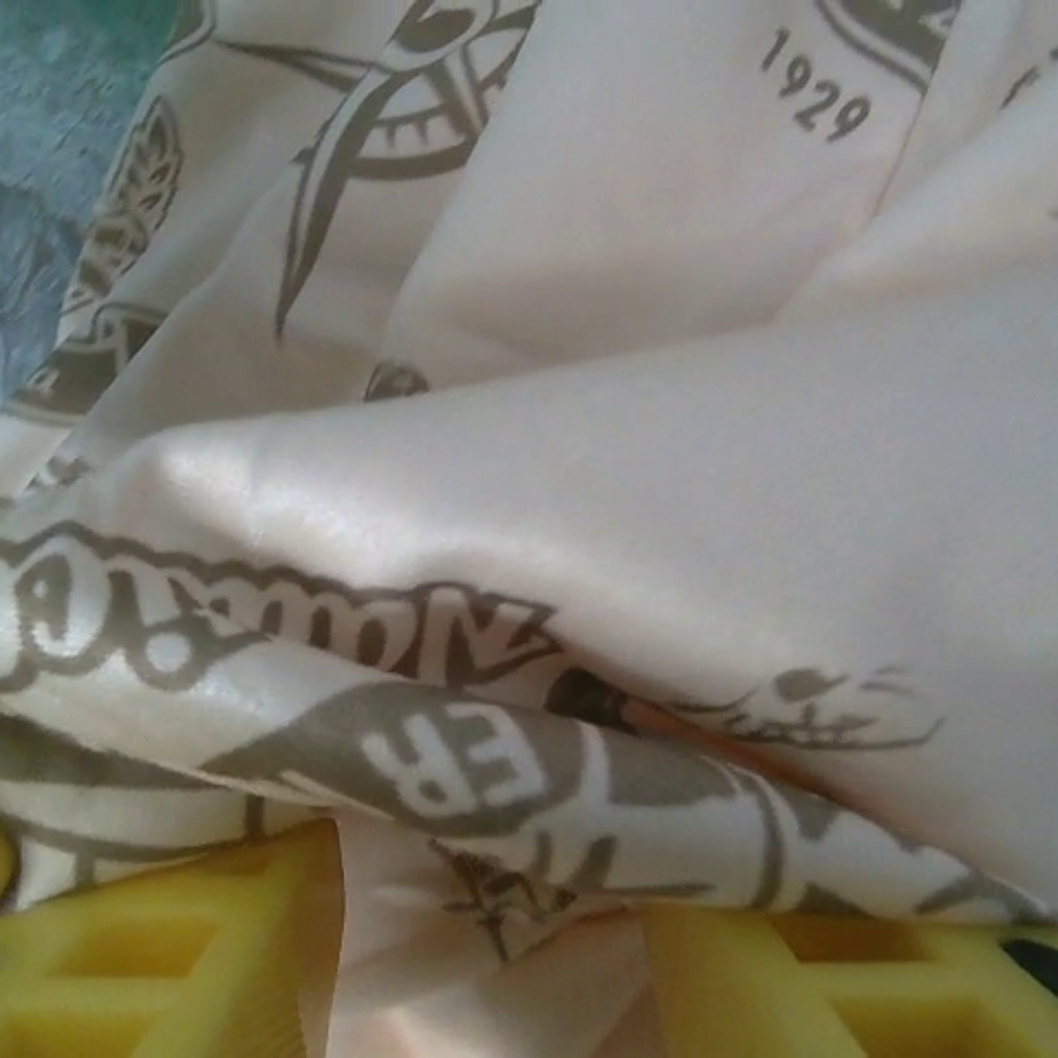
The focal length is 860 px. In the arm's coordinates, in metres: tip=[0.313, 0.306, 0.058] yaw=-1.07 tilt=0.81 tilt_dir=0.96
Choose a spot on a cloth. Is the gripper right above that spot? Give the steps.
Cloth: pixel (748, 574)
Where the gripper would land: (517, 850)
Offset right in the picture ≈ 0.032 m
Offset up in the picture ≈ 0.025 m
Picture right, in the arm's axes = (cos(yaw), sin(yaw)) = (cos(-1.07), sin(-1.07)) = (0.480, -0.877)
Picture up, in the arm's axes = (-sin(yaw), cos(yaw)) = (0.877, 0.480)
Move = offset right × picture right + offset up × picture up = 0.032 × (0.480, -0.877) + 0.025 × (0.877, 0.480) = (0.037, -0.016) m
Goal = tip + move = (0.313, 0.306) + (0.037, -0.016) = (0.350, 0.290) m
Distance to move = √(0.037² + (-0.016)²) = 0.040 m
Lined up (within 0.02 m)? 0.040 ≥ 0.02, so no
